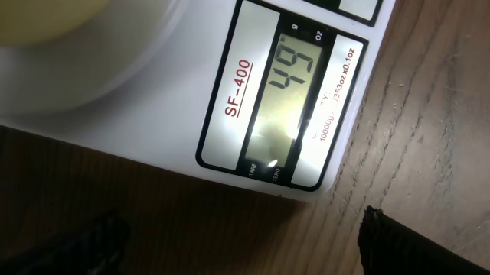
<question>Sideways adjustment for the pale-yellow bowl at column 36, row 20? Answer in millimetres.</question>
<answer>62 millimetres left</answer>
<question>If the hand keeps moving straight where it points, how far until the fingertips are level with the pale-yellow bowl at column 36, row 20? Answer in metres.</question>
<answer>0.011 metres</answer>
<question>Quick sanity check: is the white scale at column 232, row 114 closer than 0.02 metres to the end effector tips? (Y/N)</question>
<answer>N</answer>
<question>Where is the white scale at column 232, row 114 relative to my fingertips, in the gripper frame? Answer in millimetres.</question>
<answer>5 millimetres left / 37 millimetres up / 23 millimetres forward</answer>
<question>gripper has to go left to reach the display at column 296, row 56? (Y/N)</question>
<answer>N</answer>
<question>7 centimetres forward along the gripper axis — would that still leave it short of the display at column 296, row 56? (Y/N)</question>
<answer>N</answer>
